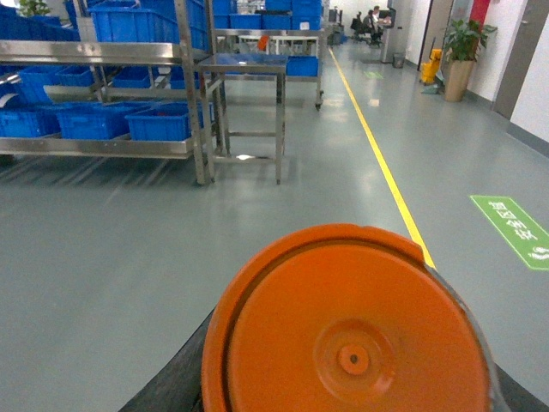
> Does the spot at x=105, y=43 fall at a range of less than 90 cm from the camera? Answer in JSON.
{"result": false}
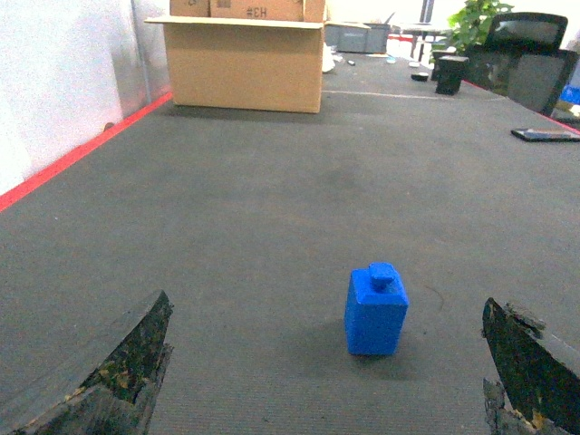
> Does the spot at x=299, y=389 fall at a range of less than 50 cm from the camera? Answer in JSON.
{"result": true}
